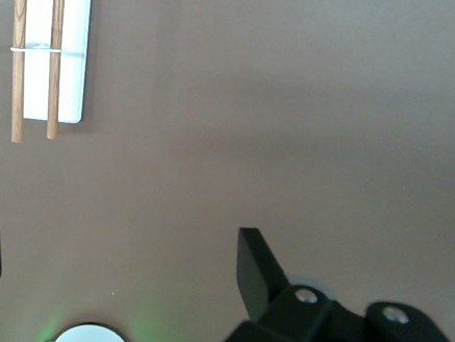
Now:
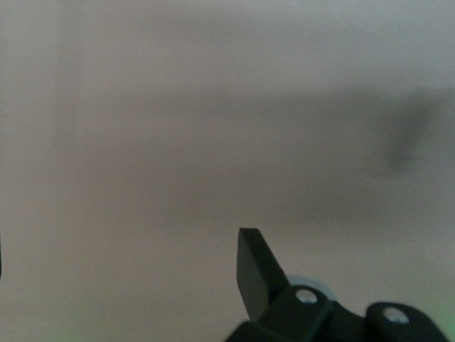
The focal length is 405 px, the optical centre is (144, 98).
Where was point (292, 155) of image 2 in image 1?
[363, 130]
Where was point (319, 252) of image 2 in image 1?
[393, 230]
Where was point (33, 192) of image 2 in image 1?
[132, 149]
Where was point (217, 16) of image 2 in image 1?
[293, 1]
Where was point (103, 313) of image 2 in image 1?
[185, 268]
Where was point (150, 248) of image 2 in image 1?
[230, 209]
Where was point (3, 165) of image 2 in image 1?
[110, 123]
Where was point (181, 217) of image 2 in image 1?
[259, 182]
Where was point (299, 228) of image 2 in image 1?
[372, 203]
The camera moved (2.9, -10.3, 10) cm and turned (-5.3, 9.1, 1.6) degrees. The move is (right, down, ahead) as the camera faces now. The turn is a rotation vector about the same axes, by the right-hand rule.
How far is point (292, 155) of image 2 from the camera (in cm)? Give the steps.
Match in image 1: (363, 130)
Lens distortion: small
With the camera's turn undone = (363, 130) rotated by (5.3, -9.1, -1.6) degrees = (286, 87)
Shift in y = 87 − 155 = -68 px
Pixels from centre = 87 − 98 = -11 px
Depth = (focal length × move down − pixels from centre × move ahead) / shift = (405 × (-10.3) − (-11) × 10) / (-68) = (-4171.5 − (-110)) / (-68) = -4061.5 / (-68) = 59.7 cm
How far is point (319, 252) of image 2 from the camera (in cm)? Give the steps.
Match in image 1: (393, 230)
Lens distortion: small
With the camera's turn undone = (393, 230) rotated by (5.3, -9.1, -1.6) degrees = (310, 176)
Shift in y = 176 − 252 = -76 px
Pixels from centre = 176 − 98 = 78 px
Depth = (focal length × move down − pixels from centre × move ahead) / shift = (405 × (-10.3) − 78 × 10) / (-76) = (-4171.5 − 780) / (-76) = -4951.5 / (-76) = 65.2 cm
